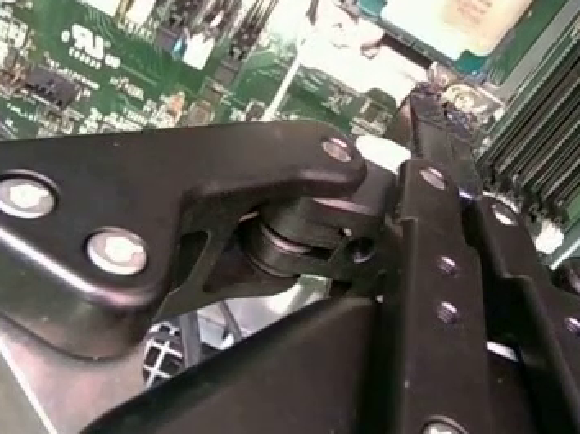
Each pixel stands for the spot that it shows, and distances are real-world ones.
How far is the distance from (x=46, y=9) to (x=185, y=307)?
0.160 metres

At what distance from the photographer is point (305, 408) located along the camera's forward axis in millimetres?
69

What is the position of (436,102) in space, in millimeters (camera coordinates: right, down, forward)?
(37, -29, 161)

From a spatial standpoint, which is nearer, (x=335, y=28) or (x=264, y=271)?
(x=264, y=271)

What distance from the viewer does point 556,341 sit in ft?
0.281

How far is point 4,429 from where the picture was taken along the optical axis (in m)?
0.075

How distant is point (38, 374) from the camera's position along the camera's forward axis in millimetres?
71

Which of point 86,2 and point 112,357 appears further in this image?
point 86,2

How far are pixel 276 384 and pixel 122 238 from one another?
0.023 m

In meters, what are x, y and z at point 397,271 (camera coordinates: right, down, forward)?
(0.015, 0.007, 0.089)

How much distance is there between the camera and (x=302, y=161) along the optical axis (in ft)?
0.348

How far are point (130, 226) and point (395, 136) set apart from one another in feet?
0.301

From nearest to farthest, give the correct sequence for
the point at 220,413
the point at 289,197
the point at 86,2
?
the point at 220,413, the point at 289,197, the point at 86,2

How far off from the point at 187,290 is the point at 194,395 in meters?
0.036

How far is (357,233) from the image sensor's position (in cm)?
11.2

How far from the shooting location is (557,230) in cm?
22.0

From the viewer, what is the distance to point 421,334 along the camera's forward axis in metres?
0.075

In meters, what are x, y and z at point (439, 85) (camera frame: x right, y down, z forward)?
(0.049, -0.043, 0.208)

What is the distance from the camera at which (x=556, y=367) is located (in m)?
0.082

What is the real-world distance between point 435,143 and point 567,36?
86mm

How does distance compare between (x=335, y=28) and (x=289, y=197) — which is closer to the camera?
(x=289, y=197)

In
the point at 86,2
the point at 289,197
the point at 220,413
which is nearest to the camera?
the point at 220,413

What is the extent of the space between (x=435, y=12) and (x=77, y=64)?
0.124 metres
